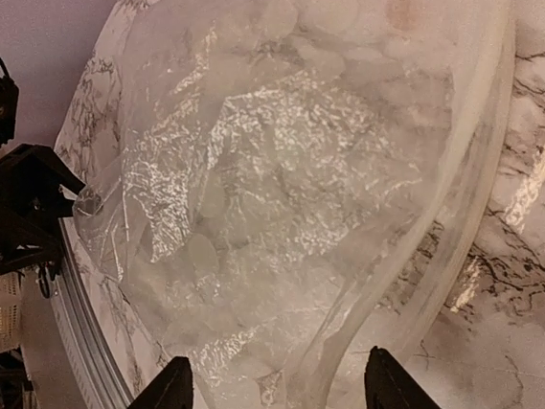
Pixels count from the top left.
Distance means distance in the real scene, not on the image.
the point at (88,152) to the point at (351,372) dist: 40 centimetres
the point at (351,372) observed depth: 13 centimetres
the point at (190,284) to the point at (320,330) straight line: 10 centimetres
relative depth the point at (190,284) wrt the point at (320,330): 6 centimetres
the point at (17,344) depth: 66 centimetres
more remote of the point at (253,234) and the point at (309,403): The point at (253,234)
the point at (88,152) z distance from camera: 39 centimetres
